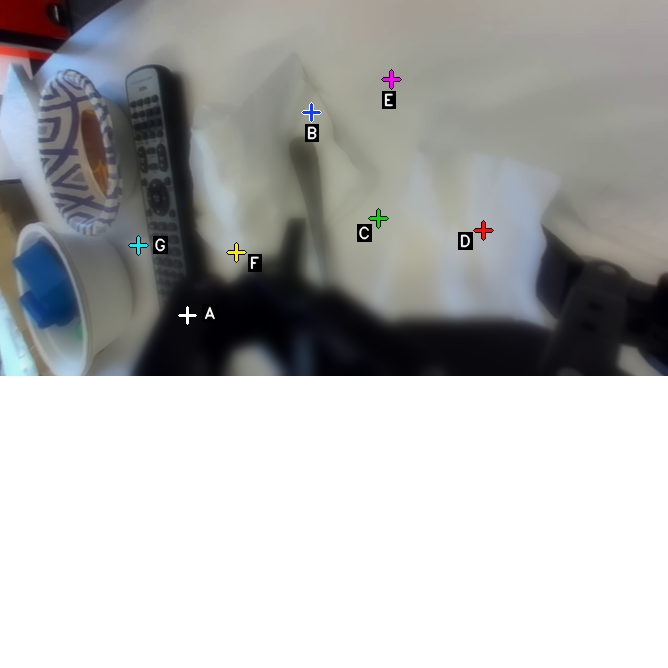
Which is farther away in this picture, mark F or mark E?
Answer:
mark F
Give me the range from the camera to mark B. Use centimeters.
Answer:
22.7 centimetres
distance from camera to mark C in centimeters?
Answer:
21.5 centimetres
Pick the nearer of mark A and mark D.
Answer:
mark A
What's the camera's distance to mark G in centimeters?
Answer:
36.7 centimetres
